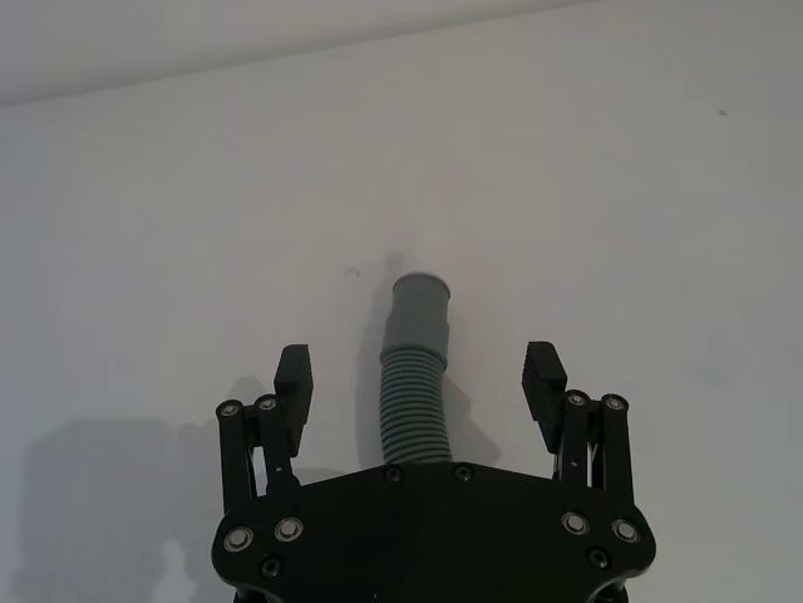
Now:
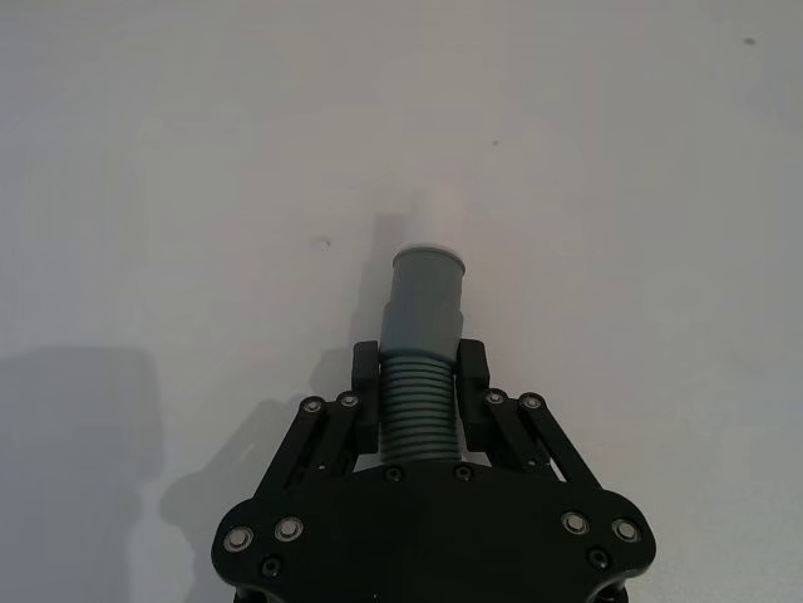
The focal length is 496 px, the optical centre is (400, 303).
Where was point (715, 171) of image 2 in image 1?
[681, 222]
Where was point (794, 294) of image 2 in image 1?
[747, 322]
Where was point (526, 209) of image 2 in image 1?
[517, 252]
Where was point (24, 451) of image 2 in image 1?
[117, 430]
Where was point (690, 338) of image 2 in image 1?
[653, 355]
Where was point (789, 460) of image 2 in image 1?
[737, 456]
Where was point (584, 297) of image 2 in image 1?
[563, 321]
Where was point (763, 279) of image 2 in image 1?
[720, 309]
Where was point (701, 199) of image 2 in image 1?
[668, 244]
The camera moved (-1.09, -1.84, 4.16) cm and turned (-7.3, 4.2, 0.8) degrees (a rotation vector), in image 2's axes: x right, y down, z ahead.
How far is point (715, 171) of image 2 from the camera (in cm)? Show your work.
Match in image 1: (681, 222)
Lens distortion: small
Without the rotation = (681, 222) rotated by (7.3, -4.2, -0.8) degrees = (641, 156)
Parallax in x = 641 - 715 = -74 px
Pixels from centre = 641 - 400 = 241 px
Depth = (focal length * move right - pixels from centre * move ahead) / parallax = (496 * (-1.09) - 241 * 4.16) / (-74) = (-540.64 - 1002.56) / (-74) = -1543.2 / (-74) = 20.9 cm
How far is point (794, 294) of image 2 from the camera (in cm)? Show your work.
Match in image 1: (747, 322)
Lens distortion: small
Without the rotation = (747, 322) rotated by (7.3, -4.2, -0.8) degrees = (696, 255)
Parallax in x = 696 - 794 = -98 px
Pixels from centre = 696 - 400 = 296 px
Depth = (focal length * move right - pixels from centre * move ahead) / parallax = (496 * (-1.09) - 296 * 4.16) / (-98) = (-540.64 - 1231.36) / (-98) = -1772 / (-98) = 18.1 cm
